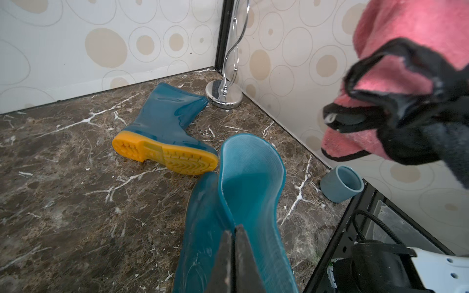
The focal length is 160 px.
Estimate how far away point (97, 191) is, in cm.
34.2
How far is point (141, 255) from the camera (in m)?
0.297
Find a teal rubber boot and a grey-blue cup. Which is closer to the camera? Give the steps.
Teal rubber boot: at (155, 138), depth ≈ 37.0 cm
Grey-blue cup: at (341, 184), depth ≈ 41.0 cm
Depths: 37.0 < 41.0
Closer: teal rubber boot
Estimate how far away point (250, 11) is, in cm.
59.5
